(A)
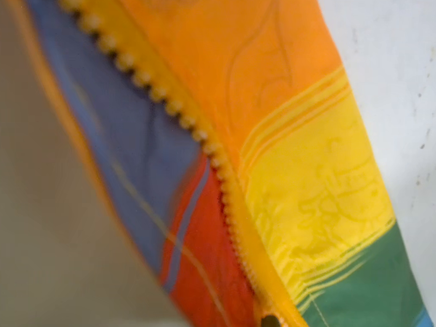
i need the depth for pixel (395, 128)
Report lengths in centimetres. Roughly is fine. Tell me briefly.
About 10cm.
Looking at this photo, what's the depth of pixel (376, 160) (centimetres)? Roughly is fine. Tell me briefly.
Close to 10cm.
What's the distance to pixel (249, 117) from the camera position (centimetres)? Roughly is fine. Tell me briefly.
The camera is 8cm from pixel (249, 117).
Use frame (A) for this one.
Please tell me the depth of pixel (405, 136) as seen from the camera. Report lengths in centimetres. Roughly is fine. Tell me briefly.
Roughly 10cm from the viewpoint.
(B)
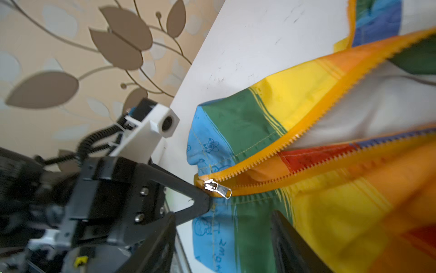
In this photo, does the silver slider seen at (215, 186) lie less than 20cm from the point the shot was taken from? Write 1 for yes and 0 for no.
1
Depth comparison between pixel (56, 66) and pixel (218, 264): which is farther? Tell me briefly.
It would be pixel (56, 66).
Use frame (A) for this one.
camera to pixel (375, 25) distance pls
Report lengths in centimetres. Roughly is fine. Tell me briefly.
The camera is 9cm from pixel (375, 25).
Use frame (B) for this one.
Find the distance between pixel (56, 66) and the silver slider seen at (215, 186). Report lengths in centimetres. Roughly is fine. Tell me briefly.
Somewhere around 54cm.
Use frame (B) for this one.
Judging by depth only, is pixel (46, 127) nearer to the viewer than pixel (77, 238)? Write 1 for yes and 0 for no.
0
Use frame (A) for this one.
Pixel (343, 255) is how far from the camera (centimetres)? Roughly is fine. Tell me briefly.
10cm or so.
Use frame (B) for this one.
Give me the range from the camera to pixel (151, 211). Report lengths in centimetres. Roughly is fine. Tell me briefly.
Approximately 15cm.
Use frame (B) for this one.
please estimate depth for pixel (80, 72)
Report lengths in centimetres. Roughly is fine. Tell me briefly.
I'd say 42cm.
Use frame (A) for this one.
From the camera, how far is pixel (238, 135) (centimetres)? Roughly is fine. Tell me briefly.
Looks like 8cm.
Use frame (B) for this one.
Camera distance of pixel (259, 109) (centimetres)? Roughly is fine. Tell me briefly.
Around 15cm.
